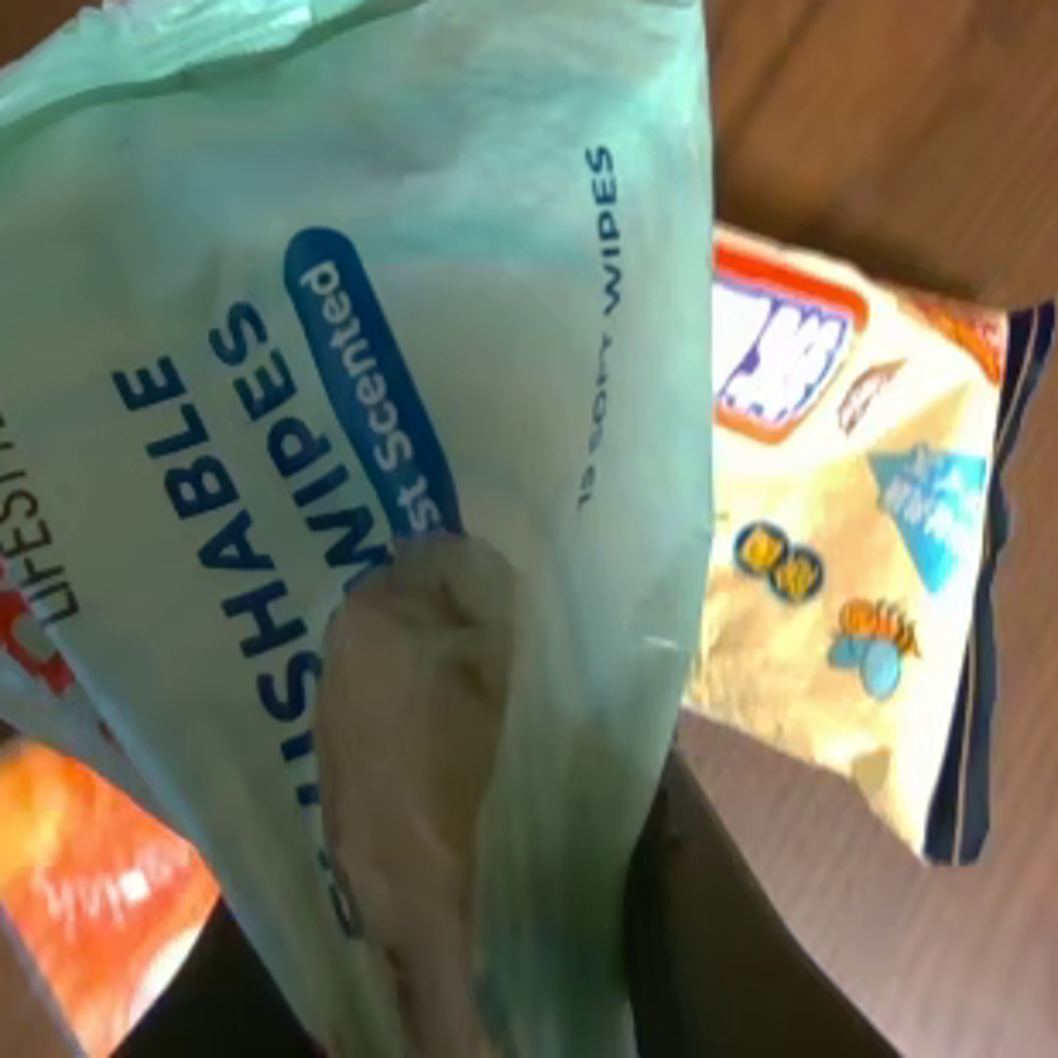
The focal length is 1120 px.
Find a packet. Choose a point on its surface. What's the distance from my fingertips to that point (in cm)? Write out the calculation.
Where the fingertips would meet: at (446, 845), depth ≈ 9.5 cm
Packet: at (874, 378), depth ≈ 21.5 cm
Forward = object depth - fingertip depth = 21.5 - 9.5 = 12.0 cm
Right of the fingertips ≈ 8.3 cm
Down from the fingertips ≈ -4.6 cm
Total distance = sqrt(forward^2 + right^2 + down^2) = sqrt(12.0^2 + 8.3^2 + (-4.6)^2) = 15.3 cm
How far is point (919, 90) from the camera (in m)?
0.286
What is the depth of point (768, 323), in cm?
21.1
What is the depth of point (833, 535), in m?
0.222
